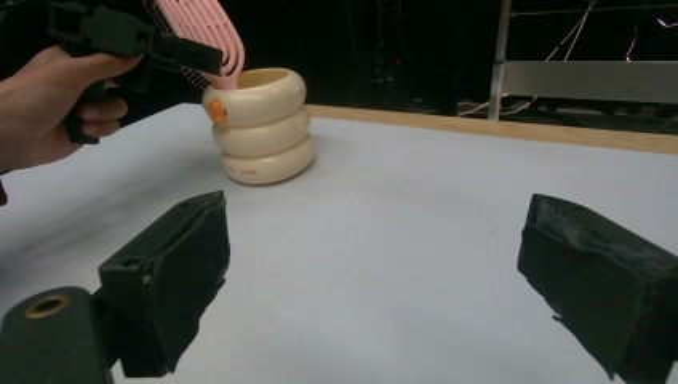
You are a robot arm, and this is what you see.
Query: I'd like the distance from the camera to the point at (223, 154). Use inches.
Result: 14.1in.
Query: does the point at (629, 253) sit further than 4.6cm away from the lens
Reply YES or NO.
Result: YES.
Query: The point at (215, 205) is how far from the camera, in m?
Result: 0.085m.
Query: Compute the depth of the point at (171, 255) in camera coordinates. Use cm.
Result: 6.6cm.
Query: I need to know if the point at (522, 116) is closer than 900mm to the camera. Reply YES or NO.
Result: NO.
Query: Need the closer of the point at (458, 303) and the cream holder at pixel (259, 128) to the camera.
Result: The point at (458, 303).
